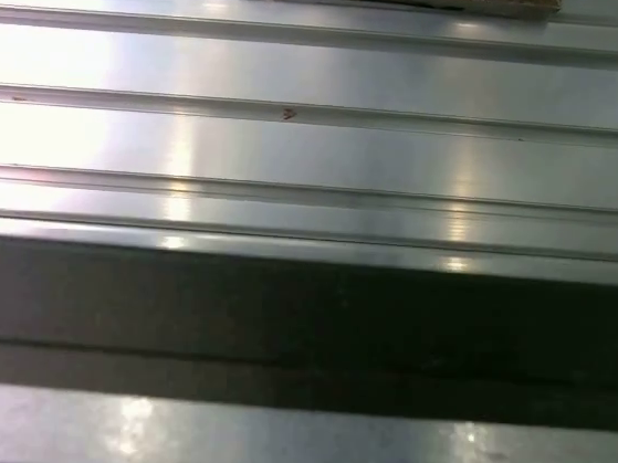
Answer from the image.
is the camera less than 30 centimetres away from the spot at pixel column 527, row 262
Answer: Yes.
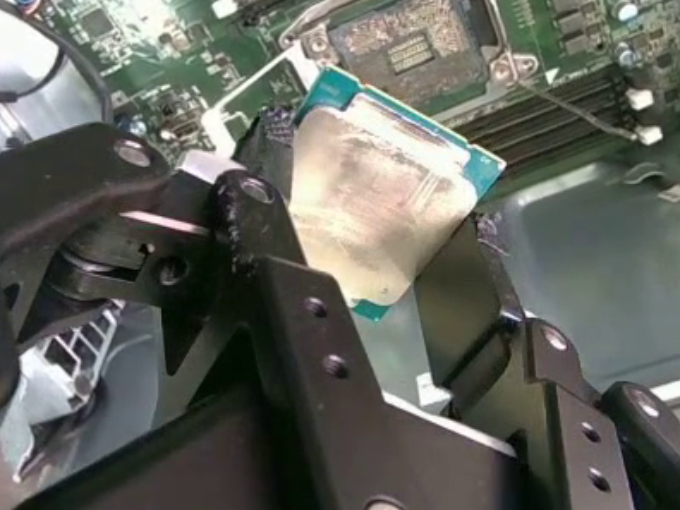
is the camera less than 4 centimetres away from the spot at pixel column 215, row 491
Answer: No.
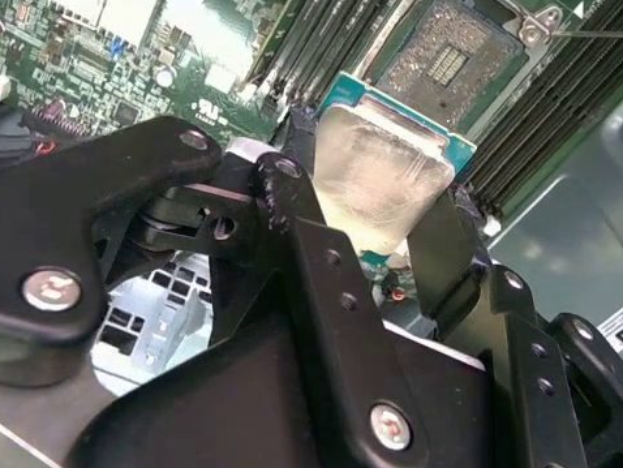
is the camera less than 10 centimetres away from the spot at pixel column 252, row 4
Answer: No.
